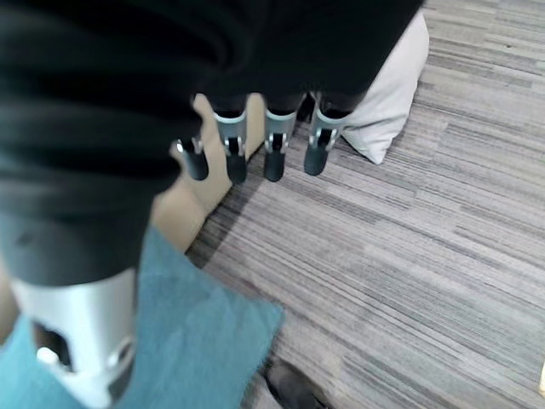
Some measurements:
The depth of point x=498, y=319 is 491 millimetres.
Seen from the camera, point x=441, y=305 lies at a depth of 517 millimetres.
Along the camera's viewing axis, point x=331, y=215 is 639 millimetres out.
